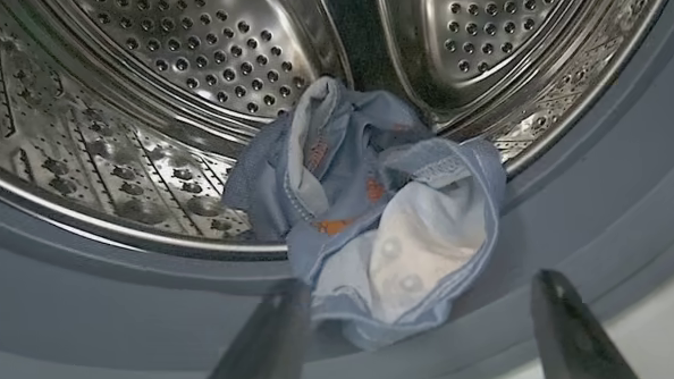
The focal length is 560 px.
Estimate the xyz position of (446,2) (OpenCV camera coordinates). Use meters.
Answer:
(0.093, -0.160, 0.470)

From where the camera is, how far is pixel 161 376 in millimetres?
186

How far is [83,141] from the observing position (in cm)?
44.9

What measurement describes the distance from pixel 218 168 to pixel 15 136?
0.144 m

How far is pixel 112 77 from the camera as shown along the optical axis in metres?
0.527

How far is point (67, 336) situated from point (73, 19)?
0.393m

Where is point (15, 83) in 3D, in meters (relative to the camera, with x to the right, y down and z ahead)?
(-0.227, -0.076, 0.437)

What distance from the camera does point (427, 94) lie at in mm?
503

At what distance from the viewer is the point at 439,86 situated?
50.2cm

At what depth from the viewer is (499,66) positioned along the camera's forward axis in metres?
0.492

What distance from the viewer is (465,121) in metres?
0.511

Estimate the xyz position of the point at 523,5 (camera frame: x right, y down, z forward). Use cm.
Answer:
(16.1, -16.0, 46.7)

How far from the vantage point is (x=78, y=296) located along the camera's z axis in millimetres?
205

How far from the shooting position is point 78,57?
515mm

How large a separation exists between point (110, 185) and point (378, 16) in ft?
0.784

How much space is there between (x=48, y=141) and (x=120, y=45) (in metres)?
0.130
